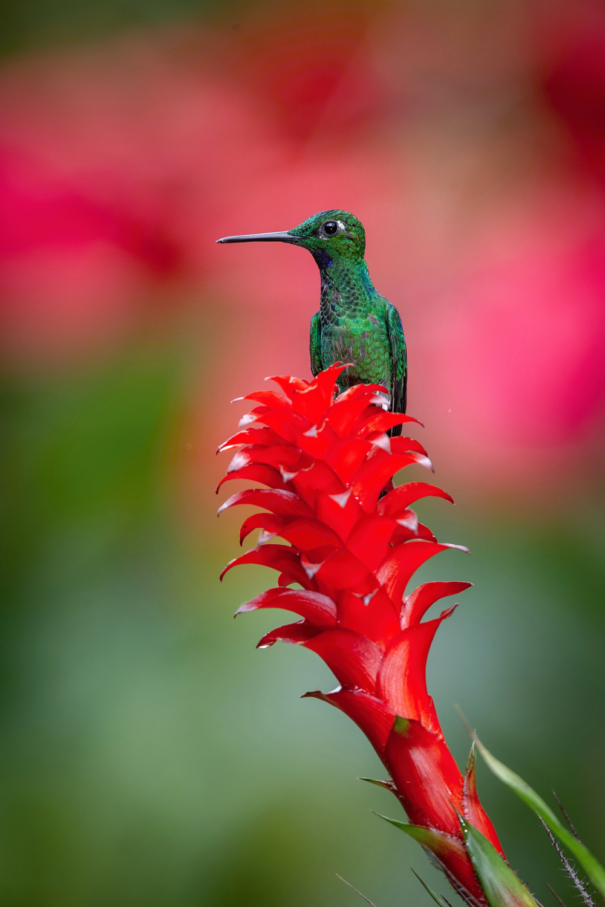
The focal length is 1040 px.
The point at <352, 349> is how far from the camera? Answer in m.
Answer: About 0.330 m.
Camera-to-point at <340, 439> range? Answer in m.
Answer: Approximately 0.276 m.
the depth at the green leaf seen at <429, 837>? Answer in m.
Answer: It's roughly 0.271 m from the lens.
